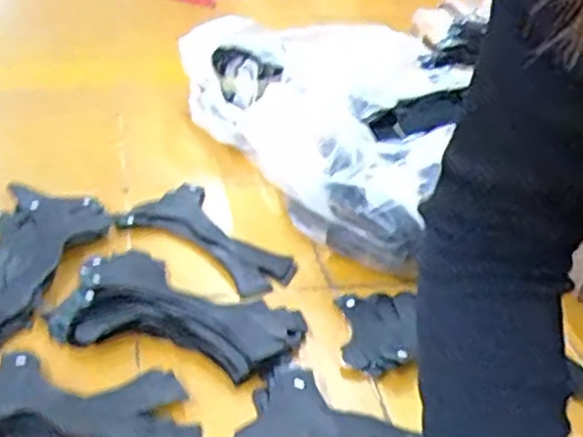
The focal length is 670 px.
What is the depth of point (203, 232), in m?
0.729
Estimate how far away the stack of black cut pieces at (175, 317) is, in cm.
61.4
